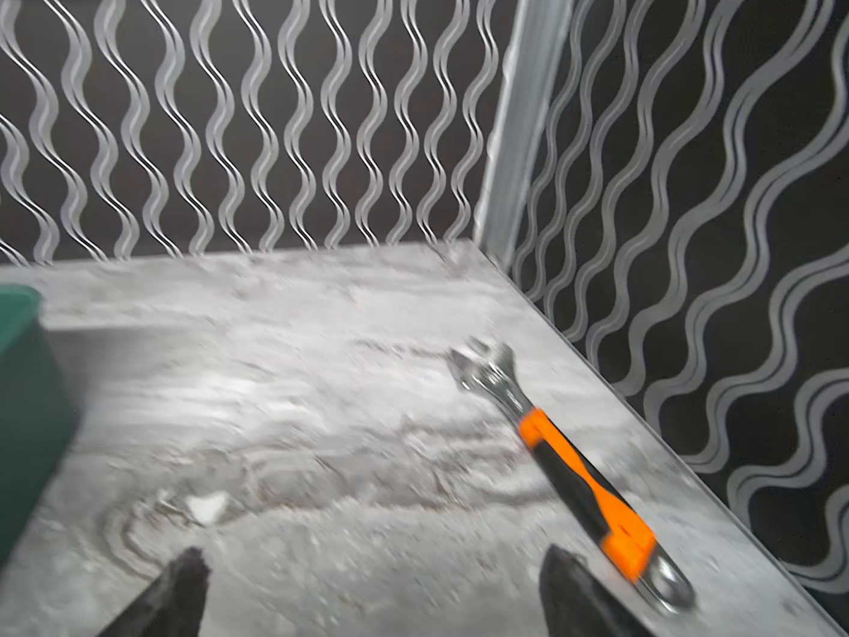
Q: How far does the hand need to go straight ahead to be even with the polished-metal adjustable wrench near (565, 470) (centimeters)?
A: About 11.3 centimeters
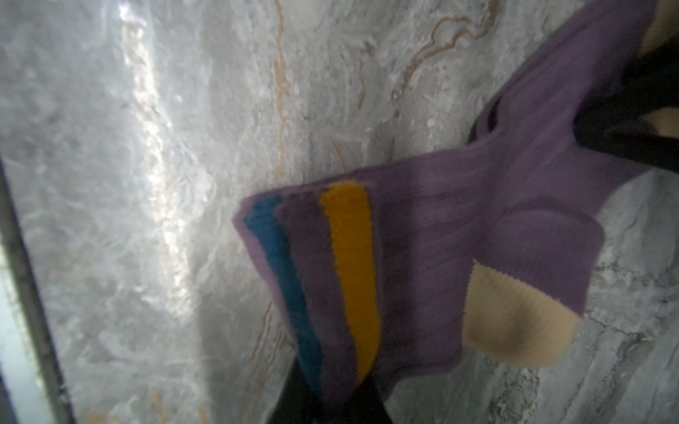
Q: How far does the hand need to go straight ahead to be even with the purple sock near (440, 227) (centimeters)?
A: About 2.5 centimeters
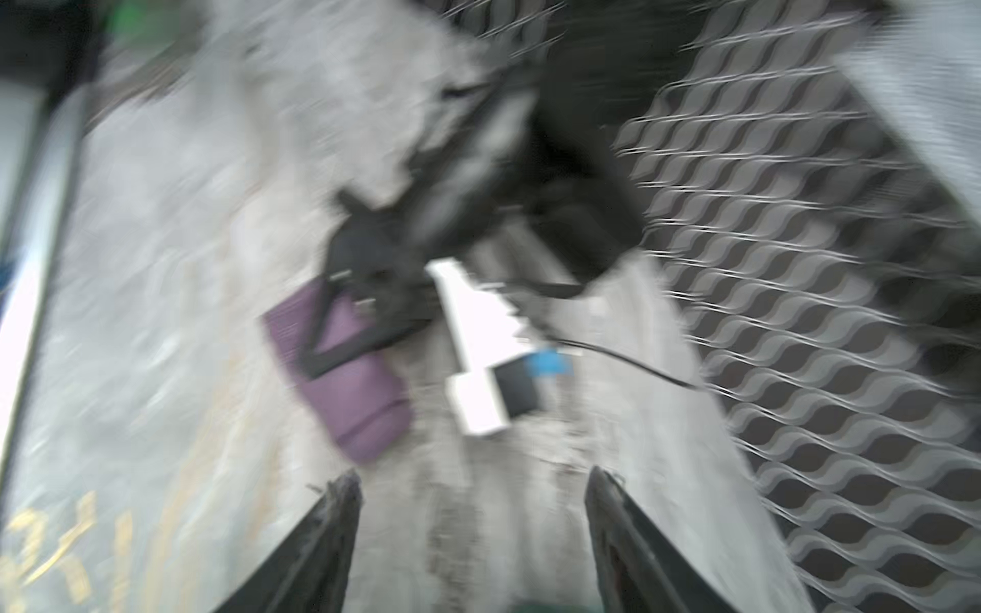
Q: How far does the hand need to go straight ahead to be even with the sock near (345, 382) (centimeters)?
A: About 9.5 centimeters
